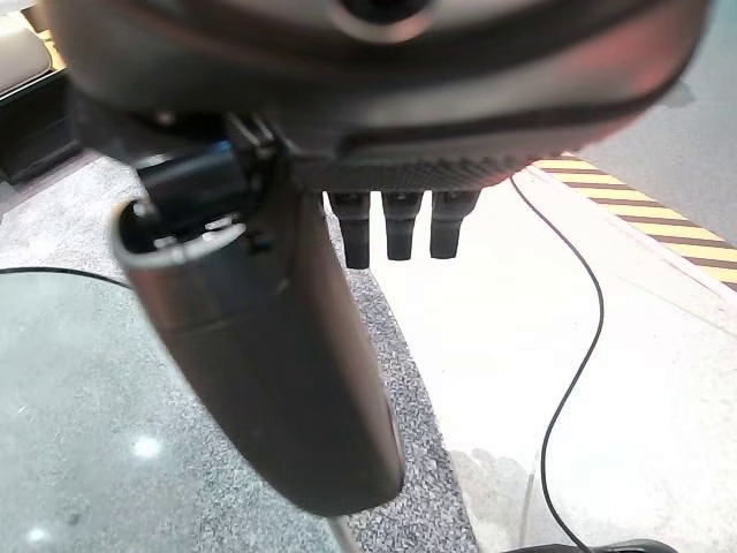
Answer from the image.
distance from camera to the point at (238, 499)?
Around 42.1 cm.
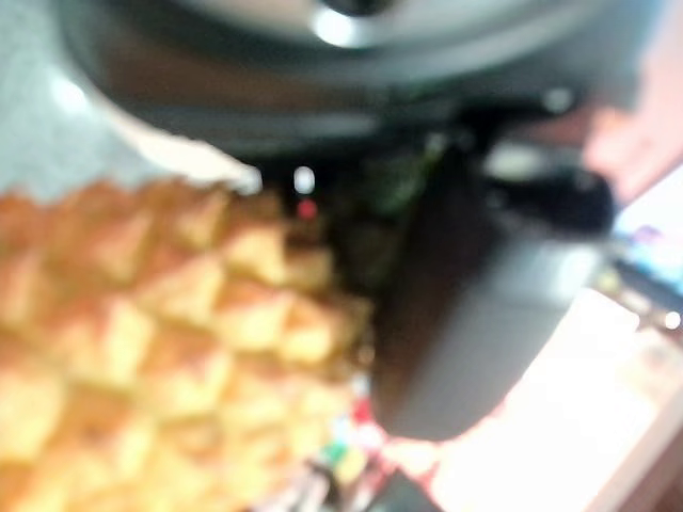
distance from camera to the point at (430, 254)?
Around 5.1 cm.
